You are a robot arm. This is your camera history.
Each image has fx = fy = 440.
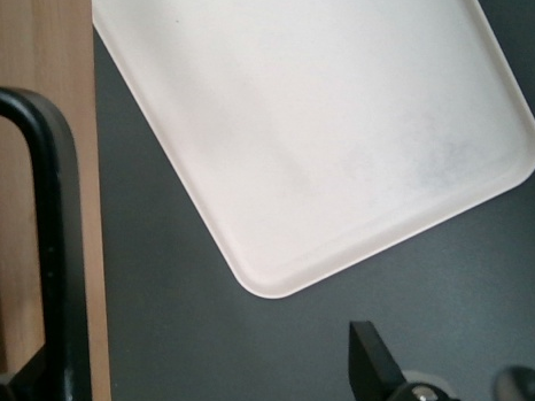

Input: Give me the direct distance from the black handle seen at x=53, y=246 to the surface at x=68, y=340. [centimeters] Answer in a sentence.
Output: The segment joining the black handle seen at x=53, y=246 and the surface at x=68, y=340 has a length of 2.4 cm.
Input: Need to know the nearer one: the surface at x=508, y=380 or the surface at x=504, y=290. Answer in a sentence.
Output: In the depth comparison of the surface at x=508, y=380 and the surface at x=504, y=290, the closer one is the surface at x=508, y=380.
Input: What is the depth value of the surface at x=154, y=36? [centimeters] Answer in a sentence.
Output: The camera is separated from the surface at x=154, y=36 by 35.3 cm.
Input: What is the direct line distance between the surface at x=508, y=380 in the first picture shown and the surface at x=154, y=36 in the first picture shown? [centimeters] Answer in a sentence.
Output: The 3D distance between the surface at x=508, y=380 in the first picture shown and the surface at x=154, y=36 in the first picture shown comes to 33.7 cm.
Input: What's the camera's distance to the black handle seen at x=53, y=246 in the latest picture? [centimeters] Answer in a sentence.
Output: The black handle seen at x=53, y=246 in the latest picture has a depth from the camera of 10.5 cm.
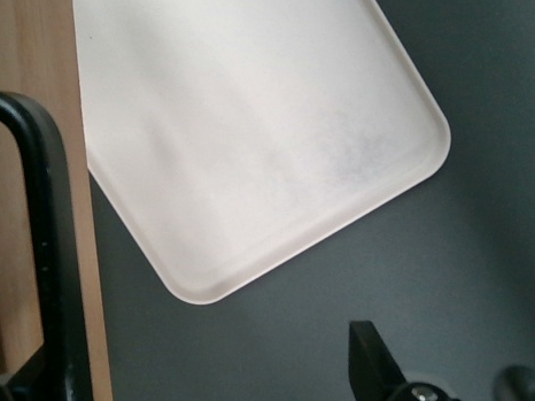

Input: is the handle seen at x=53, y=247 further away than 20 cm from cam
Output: no
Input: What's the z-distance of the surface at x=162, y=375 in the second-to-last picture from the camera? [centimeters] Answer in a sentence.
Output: The camera depth at the surface at x=162, y=375 in the second-to-last picture is 42.0 cm.
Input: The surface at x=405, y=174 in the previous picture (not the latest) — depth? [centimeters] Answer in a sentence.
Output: The z-distance from the camera to the surface at x=405, y=174 in the previous picture (not the latest) is 37.0 cm.
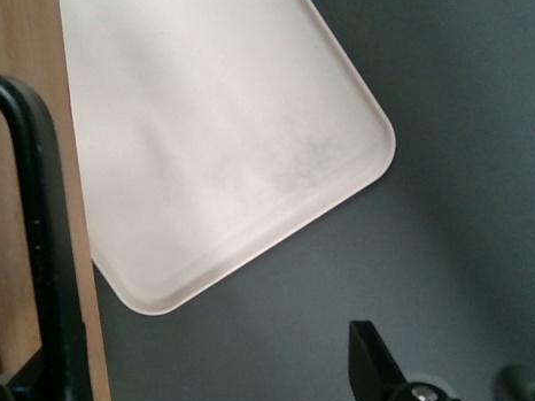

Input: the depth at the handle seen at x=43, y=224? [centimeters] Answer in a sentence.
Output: The handle seen at x=43, y=224 appears at a camera distance of 10.4 cm.
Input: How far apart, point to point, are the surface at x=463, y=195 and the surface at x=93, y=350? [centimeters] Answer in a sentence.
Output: Measured point to point, the surface at x=463, y=195 and the surface at x=93, y=350 are 30.7 cm apart.
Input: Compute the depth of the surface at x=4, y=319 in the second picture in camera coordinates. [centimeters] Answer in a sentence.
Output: The surface at x=4, y=319 in the second picture sits 14.0 cm from the camera.
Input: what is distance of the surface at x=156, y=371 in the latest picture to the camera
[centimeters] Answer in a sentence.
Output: The estimated depth of the surface at x=156, y=371 in the latest picture from the camera is 39.9 cm.
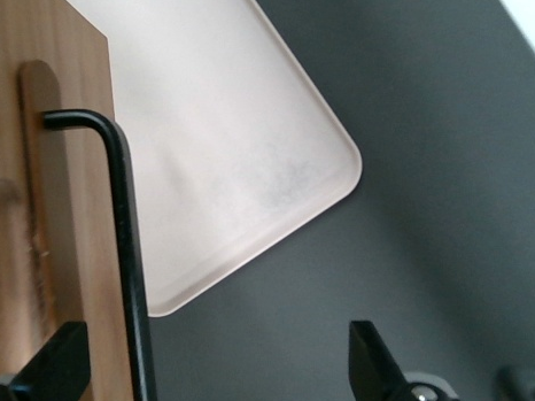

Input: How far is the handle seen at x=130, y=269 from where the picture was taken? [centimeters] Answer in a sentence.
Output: The camera's distance to the handle seen at x=130, y=269 comes out to 17.1 cm.
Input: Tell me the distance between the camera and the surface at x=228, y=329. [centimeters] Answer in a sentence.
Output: The photo places the surface at x=228, y=329 at a depth of 44.7 cm.
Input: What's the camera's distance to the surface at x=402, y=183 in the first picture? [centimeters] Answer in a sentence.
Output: The z-distance from the camera to the surface at x=402, y=183 in the first picture is 37.2 cm.
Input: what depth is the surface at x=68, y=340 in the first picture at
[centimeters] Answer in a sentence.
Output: By my estimate, the surface at x=68, y=340 in the first picture is 10.9 cm from the camera.
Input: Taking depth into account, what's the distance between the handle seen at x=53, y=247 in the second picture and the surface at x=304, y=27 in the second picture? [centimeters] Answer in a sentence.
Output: The handle seen at x=53, y=247 in the second picture and the surface at x=304, y=27 in the second picture sit about 29.9 cm from each other.
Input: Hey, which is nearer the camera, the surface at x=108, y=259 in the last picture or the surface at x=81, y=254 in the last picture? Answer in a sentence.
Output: In the comparison between the surface at x=108, y=259 in the last picture and the surface at x=81, y=254 in the last picture, the closer to the camera is the surface at x=81, y=254 in the last picture.
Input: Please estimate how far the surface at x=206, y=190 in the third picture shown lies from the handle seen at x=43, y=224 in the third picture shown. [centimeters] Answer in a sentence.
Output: Between the surface at x=206, y=190 in the third picture shown and the handle seen at x=43, y=224 in the third picture shown, the distance is 26.8 cm.
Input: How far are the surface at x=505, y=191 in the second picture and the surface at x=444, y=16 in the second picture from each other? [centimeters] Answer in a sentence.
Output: The distance of the surface at x=505, y=191 in the second picture from the surface at x=444, y=16 in the second picture is about 15.0 cm.
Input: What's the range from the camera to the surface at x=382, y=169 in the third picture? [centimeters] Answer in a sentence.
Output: Seen from the camera, the surface at x=382, y=169 in the third picture lies at a depth of 36.4 cm.
